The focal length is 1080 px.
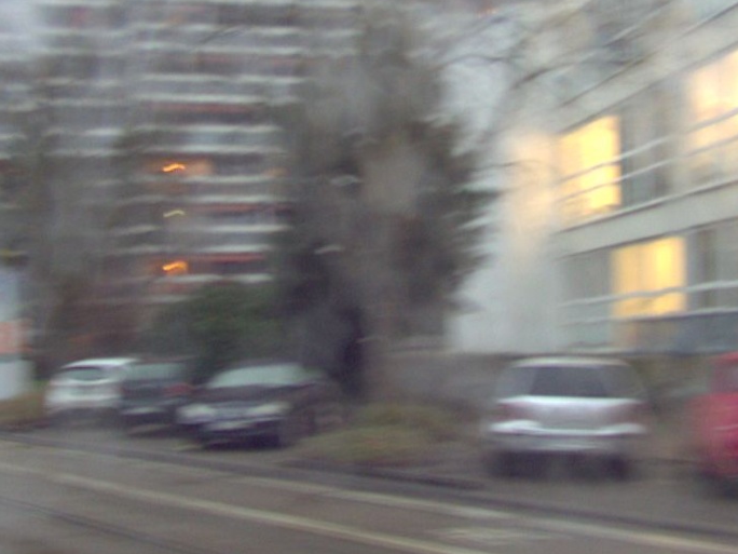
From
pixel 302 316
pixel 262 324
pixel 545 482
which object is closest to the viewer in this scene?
pixel 545 482

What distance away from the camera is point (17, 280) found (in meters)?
29.6

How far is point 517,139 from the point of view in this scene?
110ft

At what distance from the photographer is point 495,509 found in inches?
393

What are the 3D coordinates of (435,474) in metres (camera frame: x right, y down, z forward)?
(0.74, 2.15, 11.93)

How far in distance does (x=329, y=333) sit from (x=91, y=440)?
7.04 metres

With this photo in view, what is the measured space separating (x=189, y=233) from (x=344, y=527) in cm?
5283

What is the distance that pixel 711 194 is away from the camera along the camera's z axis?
25104 millimetres

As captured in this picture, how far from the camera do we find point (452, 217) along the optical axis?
2219 centimetres

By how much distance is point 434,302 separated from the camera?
25808 mm

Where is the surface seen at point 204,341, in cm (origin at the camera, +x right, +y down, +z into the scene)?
(-455, 176, 2950)

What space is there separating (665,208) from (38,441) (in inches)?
629

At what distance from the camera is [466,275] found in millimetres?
25207

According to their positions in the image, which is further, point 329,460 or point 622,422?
point 329,460

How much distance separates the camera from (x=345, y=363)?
2686cm

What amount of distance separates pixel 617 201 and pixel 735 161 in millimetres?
5669

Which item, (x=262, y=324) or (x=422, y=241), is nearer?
(x=422, y=241)

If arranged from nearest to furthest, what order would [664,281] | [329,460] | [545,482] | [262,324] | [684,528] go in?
[684,528], [545,482], [329,460], [262,324], [664,281]

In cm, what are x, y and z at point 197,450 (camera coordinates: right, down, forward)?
(-269, 265, 1667)

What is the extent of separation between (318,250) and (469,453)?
358 inches

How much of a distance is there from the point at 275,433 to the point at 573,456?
582 cm

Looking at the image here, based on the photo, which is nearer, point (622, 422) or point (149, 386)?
point (622, 422)

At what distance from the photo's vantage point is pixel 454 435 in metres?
17.5
